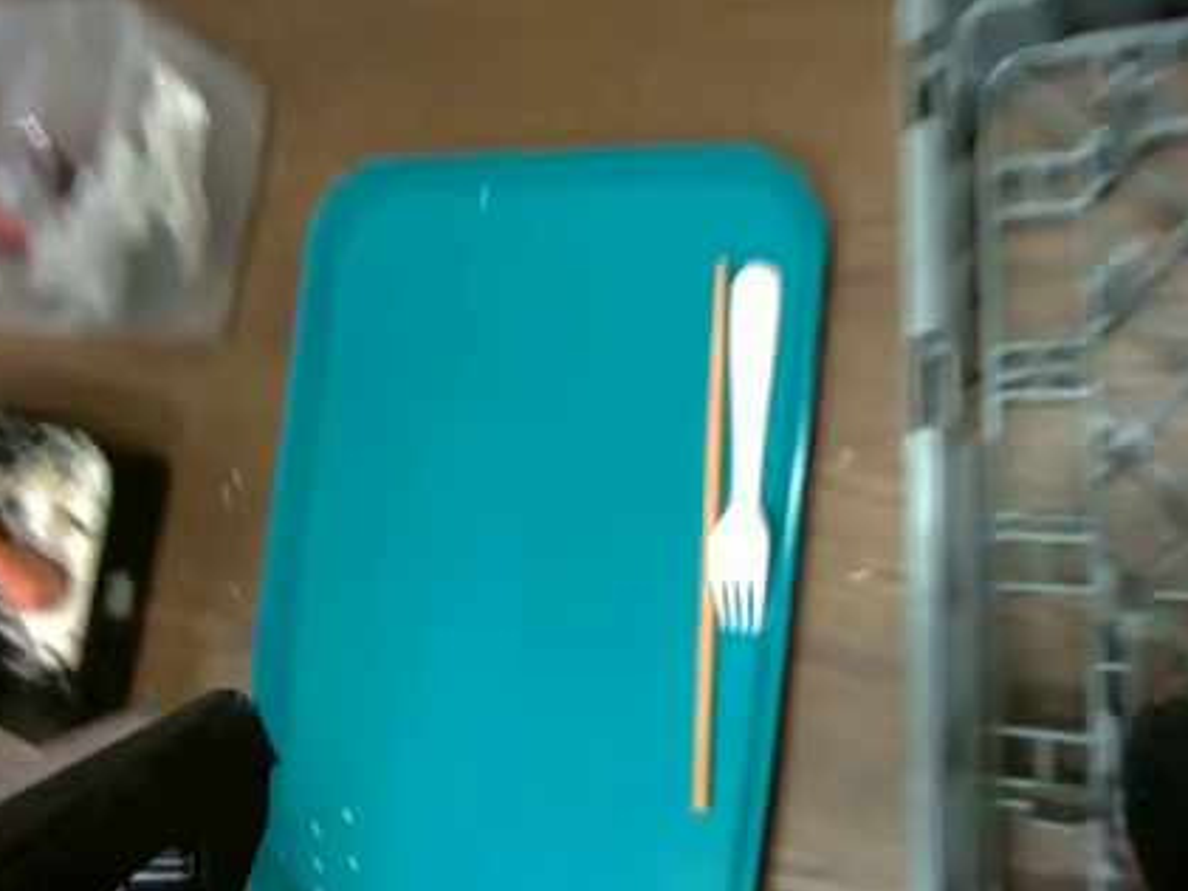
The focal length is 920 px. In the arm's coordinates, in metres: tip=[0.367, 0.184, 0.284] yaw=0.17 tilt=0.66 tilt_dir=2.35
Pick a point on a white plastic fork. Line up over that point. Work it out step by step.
White plastic fork: at (754, 297)
Where the gripper would land: (983, 573)
Offset right in the picture ≈ -0.097 m
Offset up in the picture ≈ 0.112 m
Picture right, in the arm's axes = (cos(yaw), sin(yaw)) = (cos(0.17), sin(0.17)) = (0.986, 0.169)
Picture up, in the arm's axes = (-sin(yaw), cos(yaw)) = (-0.169, 0.986)
Move = offset right · picture right + offset up · picture up = -0.097 · (0.986, 0.169) + 0.112 · (-0.169, 0.986) = (-0.115, 0.094) m
Target = tip + move = (0.367, 0.184) + (-0.115, 0.094) = (0.252, 0.278) m
Distance to move = √((-0.115)² + 0.094²) = 0.149 m
Lined up to begin with (within 0.02 m)? 0.149 ≥ 0.02, so no
